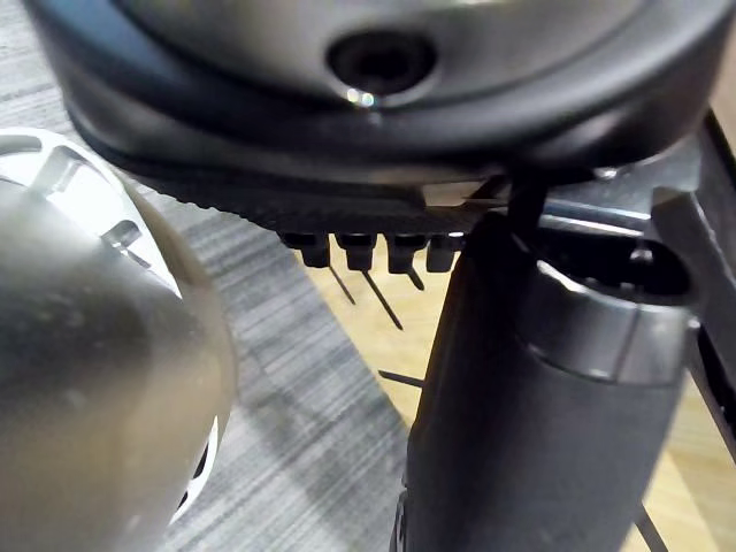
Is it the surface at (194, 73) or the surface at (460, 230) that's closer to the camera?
The surface at (194, 73).
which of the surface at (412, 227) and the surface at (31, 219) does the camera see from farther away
The surface at (31, 219).
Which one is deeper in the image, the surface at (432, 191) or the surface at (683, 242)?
The surface at (683, 242).
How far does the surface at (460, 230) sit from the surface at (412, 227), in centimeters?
Approximately 1.2 centimetres.
